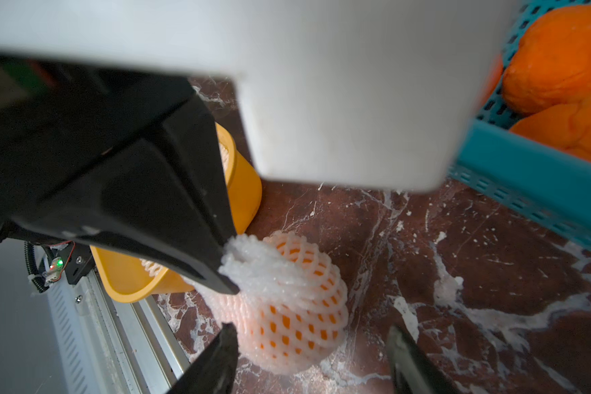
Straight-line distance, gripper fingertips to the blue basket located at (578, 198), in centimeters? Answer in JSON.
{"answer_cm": 9.7}
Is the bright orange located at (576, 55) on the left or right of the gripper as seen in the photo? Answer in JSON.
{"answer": "right"}
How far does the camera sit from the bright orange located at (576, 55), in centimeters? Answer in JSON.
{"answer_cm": 12.2}
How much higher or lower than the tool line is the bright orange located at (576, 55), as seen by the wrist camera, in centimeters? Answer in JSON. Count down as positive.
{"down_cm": -10.0}
